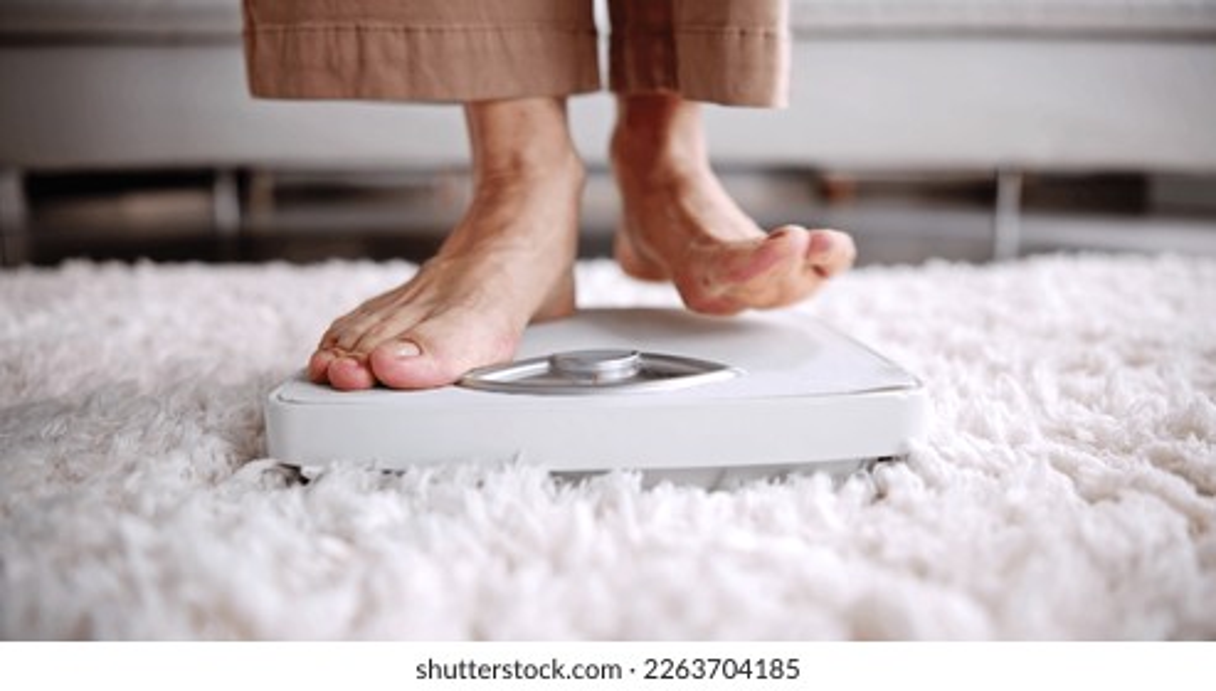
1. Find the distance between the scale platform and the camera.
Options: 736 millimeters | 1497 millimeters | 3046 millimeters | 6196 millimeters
736 millimeters
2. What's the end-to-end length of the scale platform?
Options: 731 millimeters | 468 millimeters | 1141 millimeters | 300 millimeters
300 millimeters
